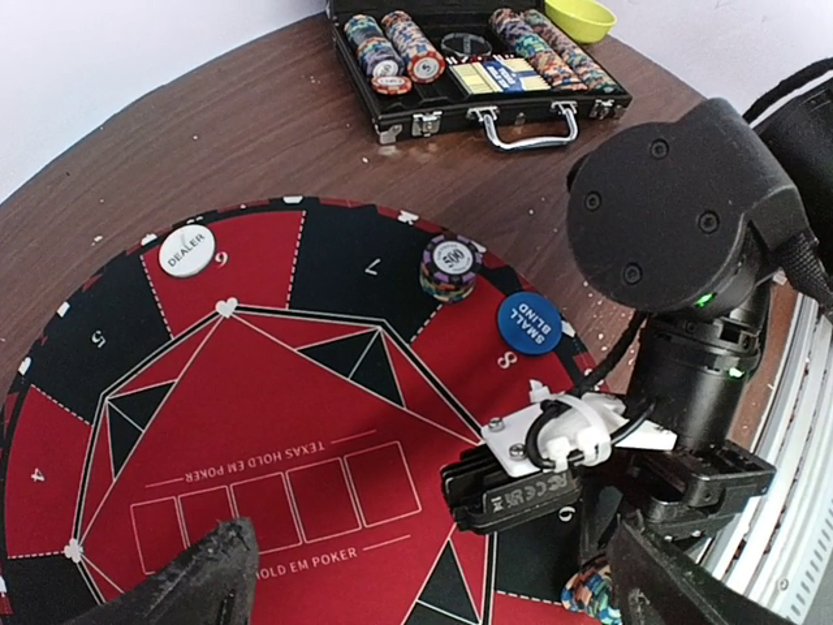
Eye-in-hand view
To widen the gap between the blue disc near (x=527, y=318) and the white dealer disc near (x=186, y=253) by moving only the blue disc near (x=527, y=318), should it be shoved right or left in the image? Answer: right
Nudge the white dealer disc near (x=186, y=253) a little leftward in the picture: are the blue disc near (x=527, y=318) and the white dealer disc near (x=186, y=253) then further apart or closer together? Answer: further apart
